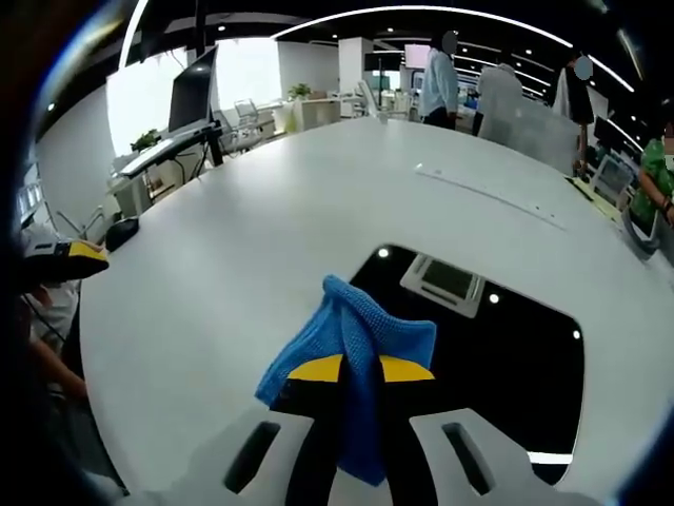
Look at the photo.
Along the camera's viewing axis, the blue cleaning cloth @ 353,353 is 11 cm out.
In camera coordinates, pixel 318,168 has a depth of 37 cm.
Measured from the camera, pixel 190,408 is 10 cm away.
Measured from the camera, the farther of pixel 268,365 and the white table @ 263,221 is the white table @ 263,221.
Measured from the camera, pixel 195,185 is 38 cm away.
